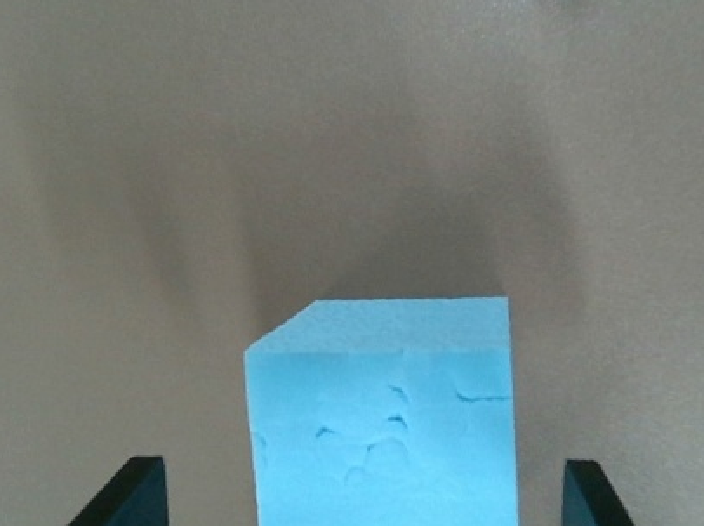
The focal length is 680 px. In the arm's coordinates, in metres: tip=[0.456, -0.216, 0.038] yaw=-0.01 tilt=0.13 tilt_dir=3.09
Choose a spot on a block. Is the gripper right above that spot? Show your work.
Block: pixel (388, 464)
Spot straight below the gripper: (364, 497)
Error right in the image ~ 0.009 m
Error up in the image ~ 0.015 m
Image right, in the arm's axes = (cos(yaw), sin(yaw)) = (cos(-0.01), sin(-0.01)) = (1.000, -0.010)
Image up, in the arm's axes = (-sin(yaw), cos(yaw)) = (0.010, 1.000)
Move = error right * image right + error up * image up = 0.009 * (1.000, -0.010) + 0.015 * (0.010, 1.000) = (0.009, 0.015) m
New position = tip + move = (0.456, -0.216) + (0.009, 0.015) = (0.465, -0.201) m
Length of the move = sqrt(0.009**2 + 0.015**2) = 0.017 m
Lined up (within 0.02 m)? 0.017 < 0.02, so yes
